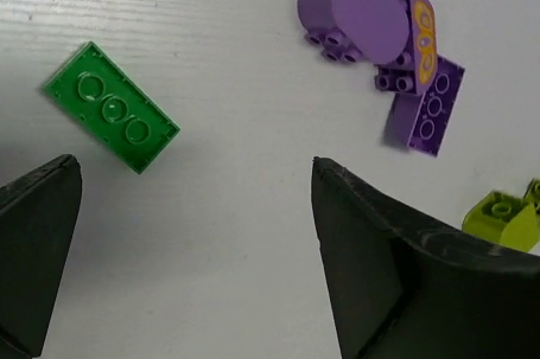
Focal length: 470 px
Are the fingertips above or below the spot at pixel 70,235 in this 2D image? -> above
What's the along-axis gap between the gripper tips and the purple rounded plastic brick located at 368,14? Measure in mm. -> 126 mm
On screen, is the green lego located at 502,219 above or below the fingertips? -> below
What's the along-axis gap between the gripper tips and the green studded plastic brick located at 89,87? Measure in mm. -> 69 mm
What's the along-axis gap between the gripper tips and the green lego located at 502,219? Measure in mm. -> 82 mm
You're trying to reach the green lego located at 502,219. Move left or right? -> right
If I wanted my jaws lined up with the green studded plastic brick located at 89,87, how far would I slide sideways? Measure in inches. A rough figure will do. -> left 2 in
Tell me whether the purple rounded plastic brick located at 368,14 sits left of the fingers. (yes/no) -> no
